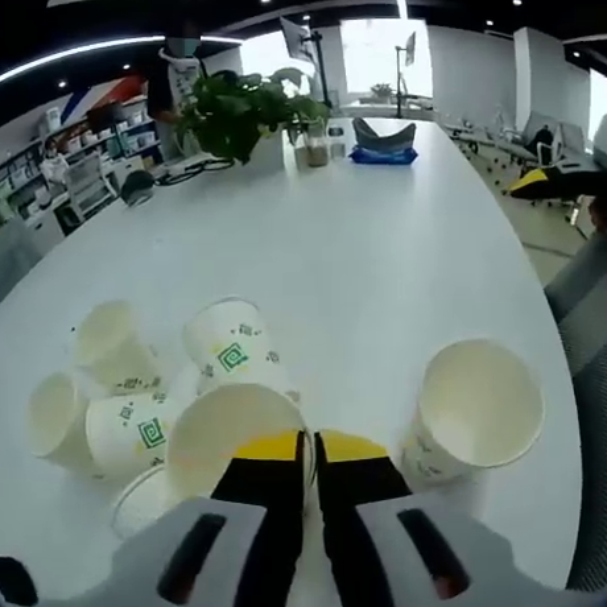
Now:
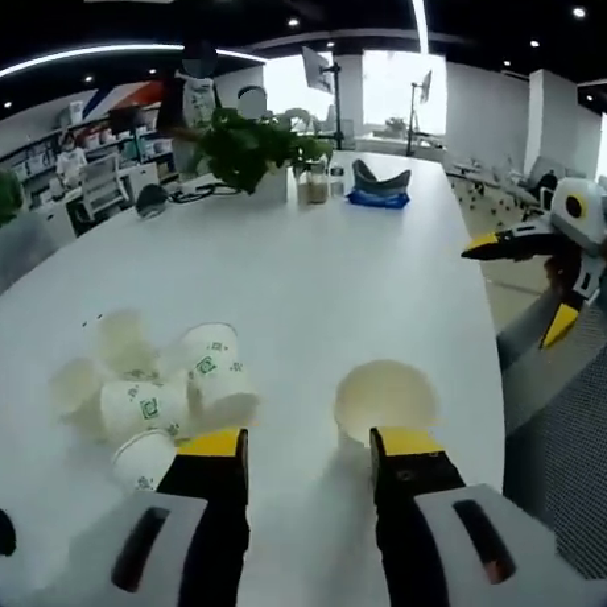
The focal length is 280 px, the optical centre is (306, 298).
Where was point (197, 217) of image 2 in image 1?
[189, 195]
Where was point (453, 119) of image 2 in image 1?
[439, 82]
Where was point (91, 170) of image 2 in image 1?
[75, 172]
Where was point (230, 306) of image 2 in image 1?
[239, 284]
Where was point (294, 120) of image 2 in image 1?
[285, 82]
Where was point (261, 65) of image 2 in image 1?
[237, 46]
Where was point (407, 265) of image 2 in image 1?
[433, 220]
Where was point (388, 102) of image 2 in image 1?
[371, 69]
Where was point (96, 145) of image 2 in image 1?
[78, 148]
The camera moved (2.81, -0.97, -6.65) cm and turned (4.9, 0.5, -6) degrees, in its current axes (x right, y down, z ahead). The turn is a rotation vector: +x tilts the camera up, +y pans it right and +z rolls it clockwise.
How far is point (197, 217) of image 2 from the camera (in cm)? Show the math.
Match in image 1: (189, 195)
Lens distortion: too large to triangulate
Depth ≈ 73.5 cm
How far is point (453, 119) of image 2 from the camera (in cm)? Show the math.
Match in image 1: (439, 82)
Lens distortion: too large to triangulate
Depth ≈ 397.5 cm
